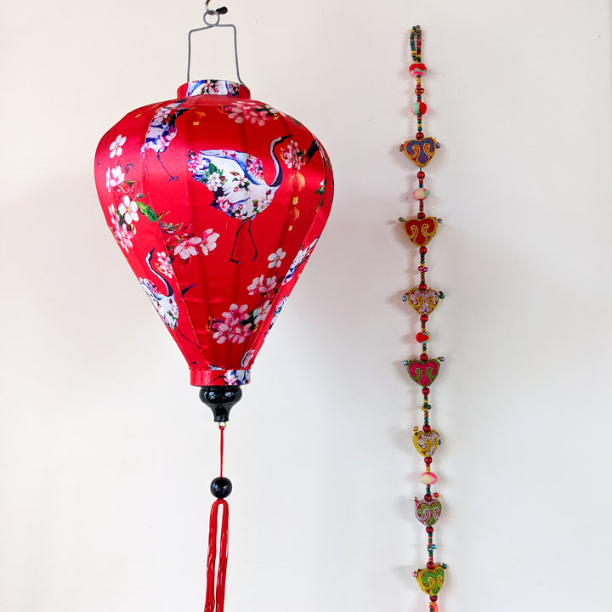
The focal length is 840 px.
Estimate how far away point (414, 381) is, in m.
1.227
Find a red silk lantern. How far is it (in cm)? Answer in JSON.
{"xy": [215, 218], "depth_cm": 94.8}
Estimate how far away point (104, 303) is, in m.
1.298
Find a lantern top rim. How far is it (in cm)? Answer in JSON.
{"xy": [212, 88], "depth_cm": 103.3}
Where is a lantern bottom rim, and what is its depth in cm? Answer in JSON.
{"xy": [218, 376], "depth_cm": 101.9}
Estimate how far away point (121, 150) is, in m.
0.966
